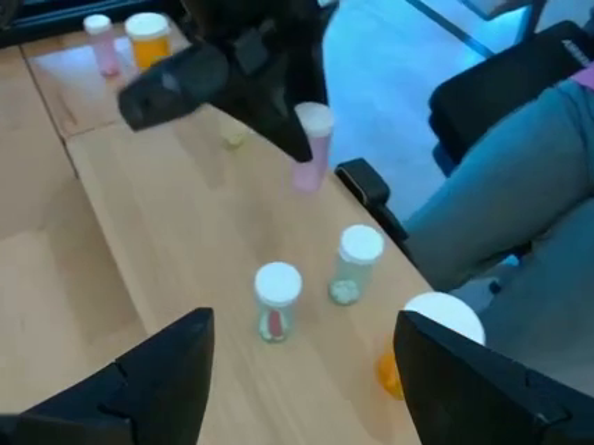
[request] Determine whether the gripper is lined up with the pinkish bottle at pixel (315, 116) to a tolerance of 2 centimetres. Return a boolean.
[reply] false
[request] From the fingertips, how far forward (along the gripper axis) is the pinkish bottle at pixel (315, 116)?
[reply] 19.6 centimetres
